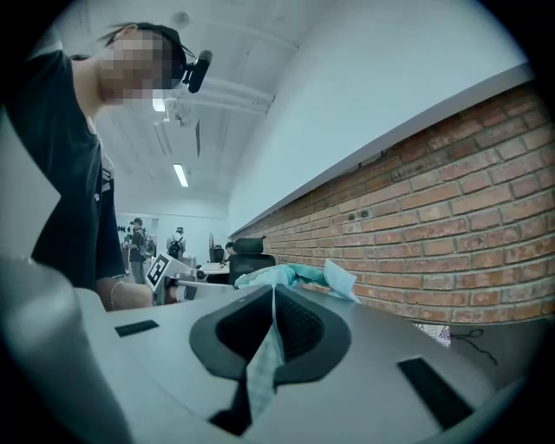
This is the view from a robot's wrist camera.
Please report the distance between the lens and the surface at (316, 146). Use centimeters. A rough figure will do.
64 centimeters

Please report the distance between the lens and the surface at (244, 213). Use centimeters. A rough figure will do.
219 centimeters

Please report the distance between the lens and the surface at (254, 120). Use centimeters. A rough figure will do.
194 centimeters

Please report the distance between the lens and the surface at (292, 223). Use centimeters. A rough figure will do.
109 centimeters

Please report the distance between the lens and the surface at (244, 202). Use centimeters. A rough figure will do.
218 centimeters

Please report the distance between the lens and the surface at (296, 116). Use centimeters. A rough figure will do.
83 centimeters

